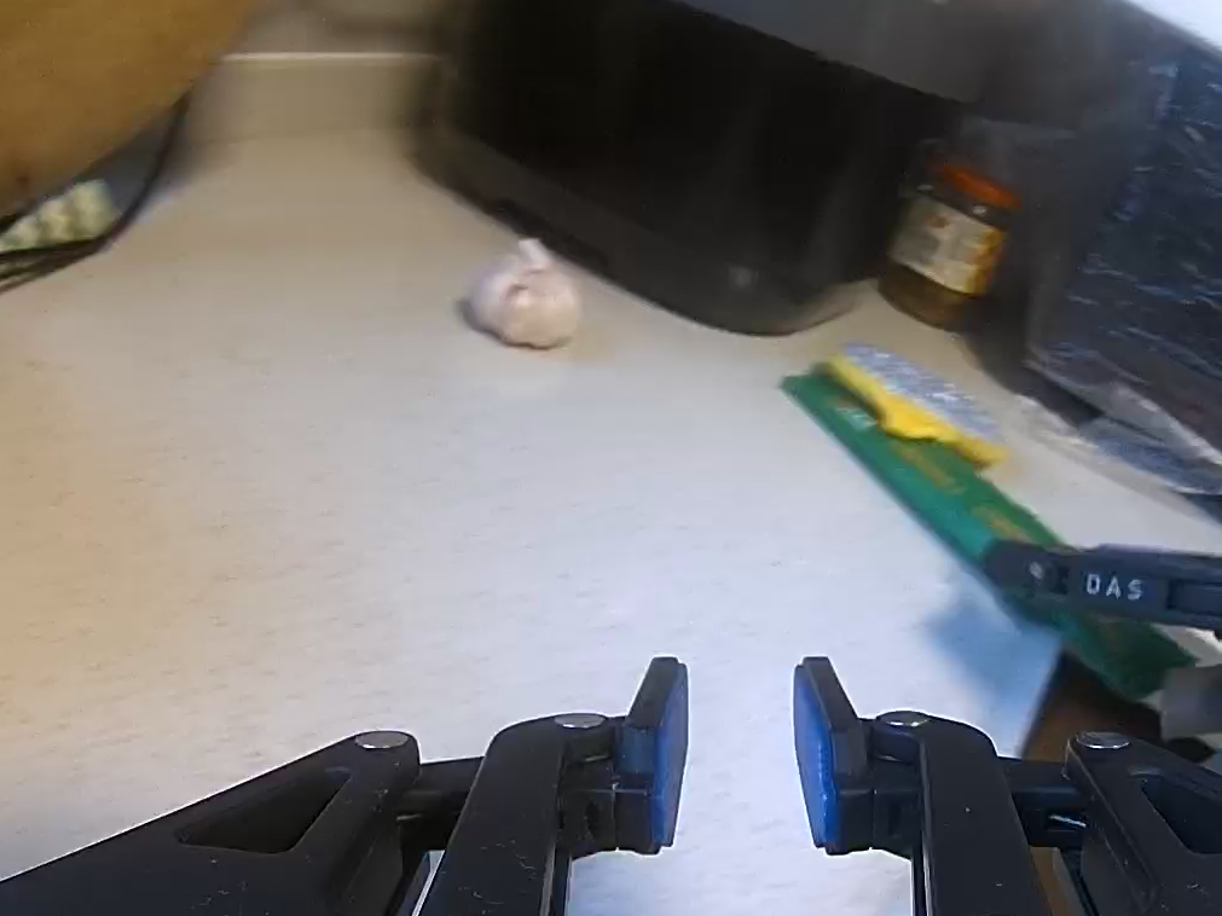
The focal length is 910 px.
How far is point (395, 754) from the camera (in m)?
0.089
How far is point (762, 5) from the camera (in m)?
0.420
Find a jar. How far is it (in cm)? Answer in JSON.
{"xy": [956, 238], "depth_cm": 63.0}
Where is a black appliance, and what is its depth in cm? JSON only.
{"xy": [708, 111], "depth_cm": 45.4}
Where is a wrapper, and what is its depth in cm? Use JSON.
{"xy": [962, 498], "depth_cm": 40.7}
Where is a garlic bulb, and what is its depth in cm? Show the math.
Position in the image: (527, 299)
Opposite edges: (486, 266), (568, 343)
Size in the image = √((568 - 486)² + (343 - 266)²) = 112 px
True size ≈ 5.4 cm
Depth = focal length × true size / size in the image = 910 × 5.4 / 112 = 43.9 cm
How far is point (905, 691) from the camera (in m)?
0.307
